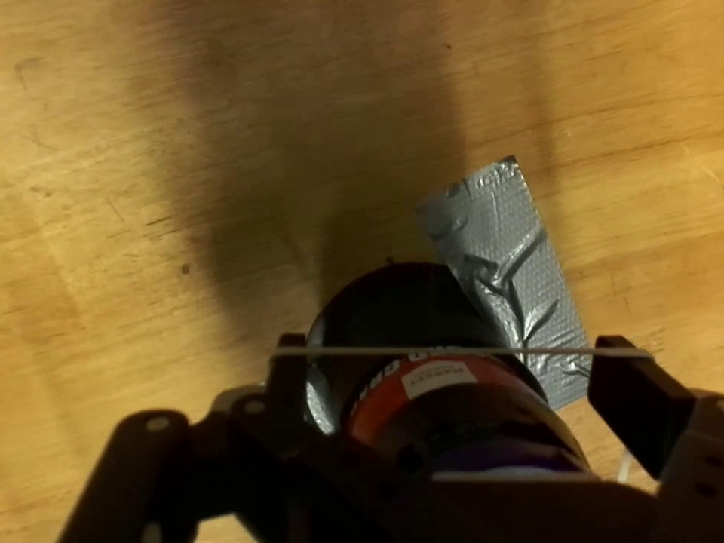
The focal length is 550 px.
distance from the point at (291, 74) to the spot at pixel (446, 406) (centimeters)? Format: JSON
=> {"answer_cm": 15.1}
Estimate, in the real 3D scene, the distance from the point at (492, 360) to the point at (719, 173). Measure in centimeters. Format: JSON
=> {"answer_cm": 15.5}
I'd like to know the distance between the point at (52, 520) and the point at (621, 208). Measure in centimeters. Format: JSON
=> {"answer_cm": 31.3}
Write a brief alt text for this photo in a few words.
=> Gripper over a dark, labelled container and silver tape
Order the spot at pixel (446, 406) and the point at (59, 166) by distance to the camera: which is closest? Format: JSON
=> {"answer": "spot at pixel (446, 406)"}
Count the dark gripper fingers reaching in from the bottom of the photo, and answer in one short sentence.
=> There are two gripper fingers.
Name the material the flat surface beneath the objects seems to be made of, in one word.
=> Wood
